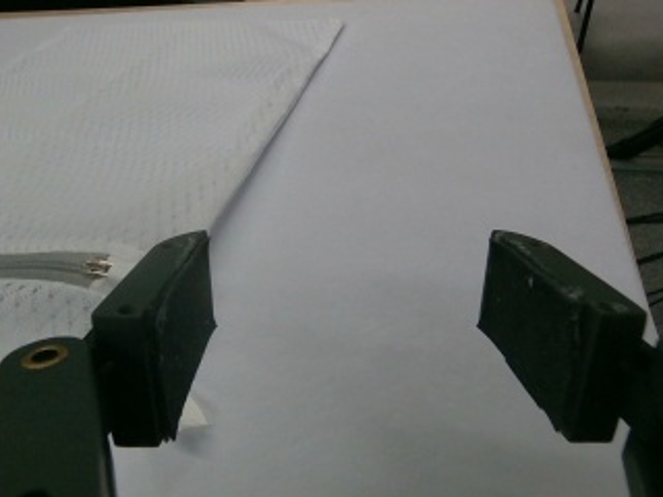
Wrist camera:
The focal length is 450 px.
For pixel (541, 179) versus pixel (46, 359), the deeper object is pixel (541, 179).
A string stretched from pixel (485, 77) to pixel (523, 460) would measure 22.6 centimetres.
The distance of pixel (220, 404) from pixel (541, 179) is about 16.4 centimetres.
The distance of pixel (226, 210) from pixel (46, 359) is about 15.5 centimetres.
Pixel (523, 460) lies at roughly 12.2 centimetres from the camera.
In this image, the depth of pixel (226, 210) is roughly 21.8 centimetres.
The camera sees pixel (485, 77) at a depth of 27.5 centimetres.
